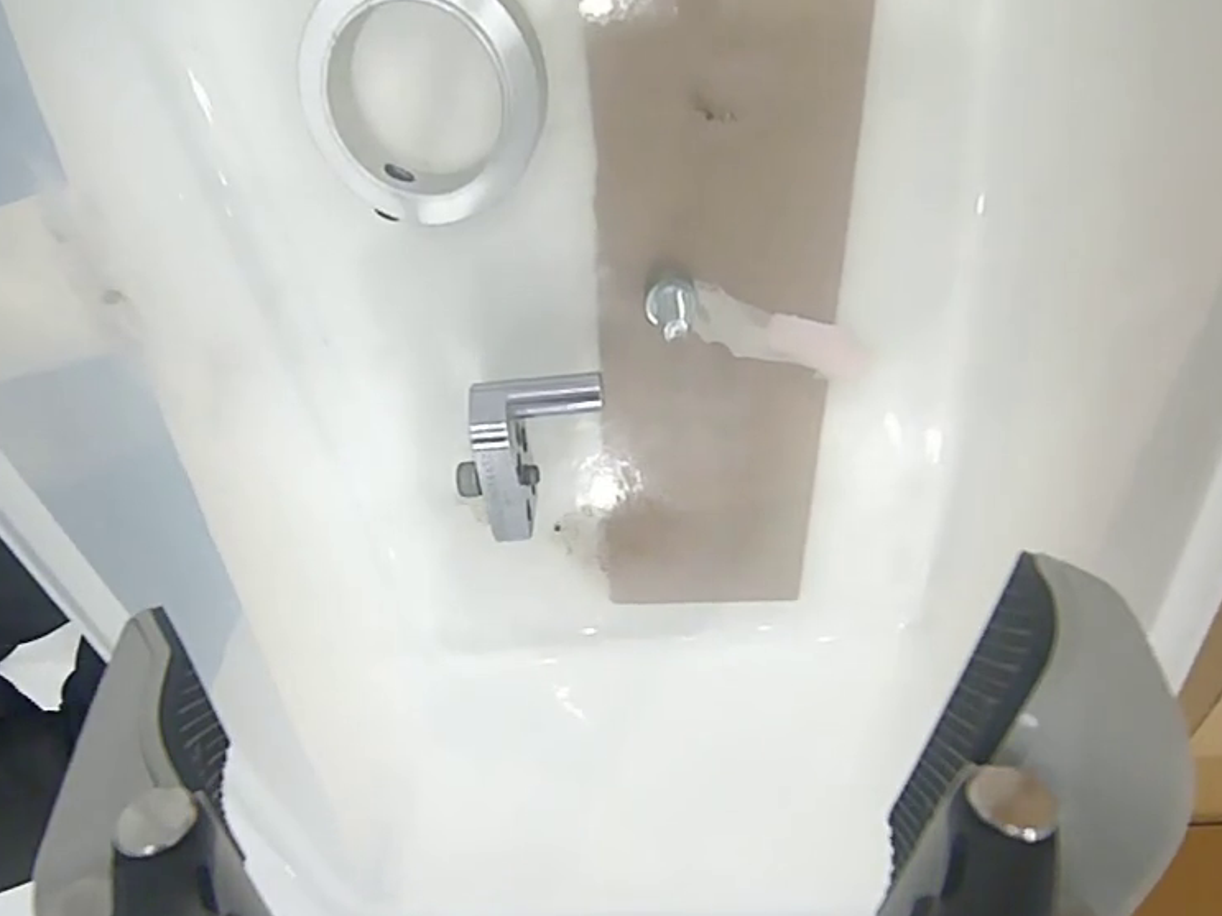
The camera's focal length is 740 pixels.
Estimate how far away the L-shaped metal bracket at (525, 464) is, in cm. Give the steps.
Physical size: about 5.0 cm
Opposite edges: (514, 542), (538, 378)
Apparent size = sqrt((538 - 514)^2 + (542 - 378)^2) = 166 px
Depth = focal length * physical size / apparent size = 740 * 5.0 / 166 = 22.3 cm
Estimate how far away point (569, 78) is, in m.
0.161
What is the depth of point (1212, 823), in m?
0.331
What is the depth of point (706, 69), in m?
0.160
